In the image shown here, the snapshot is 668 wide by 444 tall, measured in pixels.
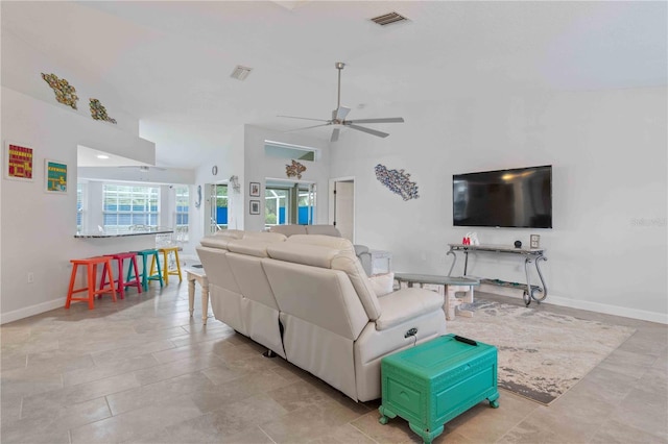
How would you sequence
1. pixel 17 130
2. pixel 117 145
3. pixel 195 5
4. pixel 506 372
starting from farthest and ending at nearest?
pixel 117 145
pixel 17 130
pixel 195 5
pixel 506 372

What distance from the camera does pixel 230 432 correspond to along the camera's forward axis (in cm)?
201

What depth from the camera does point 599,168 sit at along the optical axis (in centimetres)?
465

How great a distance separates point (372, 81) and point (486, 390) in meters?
4.38

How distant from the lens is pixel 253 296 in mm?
3115

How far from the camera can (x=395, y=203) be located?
7.27 metres

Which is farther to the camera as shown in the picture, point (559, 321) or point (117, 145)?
point (117, 145)

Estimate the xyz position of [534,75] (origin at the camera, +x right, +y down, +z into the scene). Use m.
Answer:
(2.50, -1.82, 4.54)

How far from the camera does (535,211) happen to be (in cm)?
504

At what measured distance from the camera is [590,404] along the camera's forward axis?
2.33 metres

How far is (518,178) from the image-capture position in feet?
17.1

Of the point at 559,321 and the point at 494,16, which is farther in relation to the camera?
the point at 559,321

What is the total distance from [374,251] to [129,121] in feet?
15.9

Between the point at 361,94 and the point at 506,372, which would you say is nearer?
the point at 506,372

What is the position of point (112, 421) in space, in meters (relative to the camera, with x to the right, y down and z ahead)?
(-1.28, 1.15, 2.11)

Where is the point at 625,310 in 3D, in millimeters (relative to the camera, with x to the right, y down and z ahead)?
(3573, 1080, 4465)

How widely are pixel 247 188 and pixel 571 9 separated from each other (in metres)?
5.78

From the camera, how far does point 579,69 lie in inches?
163

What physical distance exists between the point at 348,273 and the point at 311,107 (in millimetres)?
5239

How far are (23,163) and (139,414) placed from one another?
3.67 m

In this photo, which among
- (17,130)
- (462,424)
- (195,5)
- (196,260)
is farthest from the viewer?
(196,260)

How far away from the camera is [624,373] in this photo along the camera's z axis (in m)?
2.80

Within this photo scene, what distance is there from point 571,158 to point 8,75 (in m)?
6.87
